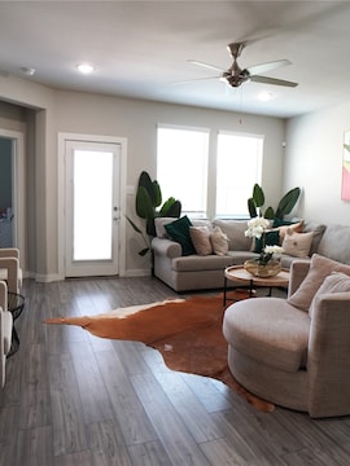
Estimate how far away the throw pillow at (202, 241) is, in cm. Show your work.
Endpoints: (198, 227), (203, 255)
True span ~ 38.8 cm
Span in pixels = sqrt((203 - 198)**2 + (255 - 227)**2) = 28 px
Focal length ~ 380 px
Distance = focal length * true span / span in pixels = 380 * 38.8 / 28 = 526.6 cm
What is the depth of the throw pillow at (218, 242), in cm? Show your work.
Endpoints: (216, 226), (222, 255)
True span ~ 41.5 cm
Span in pixels = sqrt((222 - 216)**2 + (255 - 226)**2) = 30 px
Distance = focal length * true span / span in pixels = 380 * 41.5 / 30 = 525.7 cm
